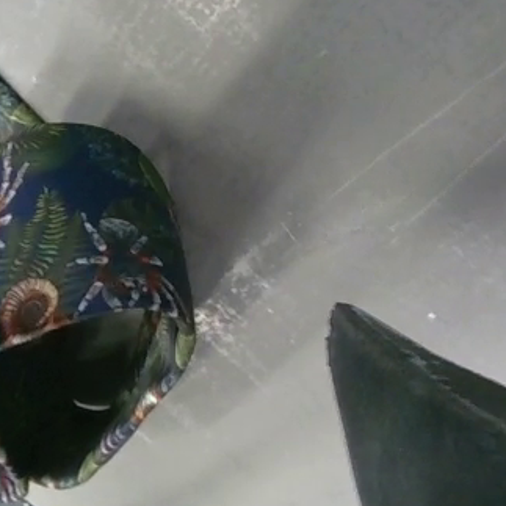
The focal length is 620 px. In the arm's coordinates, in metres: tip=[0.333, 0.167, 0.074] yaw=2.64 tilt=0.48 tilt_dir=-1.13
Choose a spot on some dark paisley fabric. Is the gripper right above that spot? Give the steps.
Dark paisley fabric: at (74, 245)
Going straight down, the gripper lands at: (173, 293)
Gap right in the image ≈ -0.026 m
Gap up in the image ≈ 0.010 m
Image right, in the arm's axes = (cos(yaw), sin(yaw)) = (cos(2.64), sin(2.64)) = (-0.877, 0.481)
Image up, in the arm's axes = (-sin(yaw), cos(yaw)) = (-0.481, -0.877)
Move = gap right × image right + gap up × image up = -0.026 × (-0.877, 0.481) + 0.010 × (-0.481, -0.877) = (0.018, -0.021) m
Target = tip + move = (0.333, 0.167) + (0.018, -0.021) = (0.351, 0.146) m
Distance to move = √(0.018² + (-0.021)²) = 0.028 m
Lined up (within 0.02 m)? 0.028 ≥ 0.02, so no
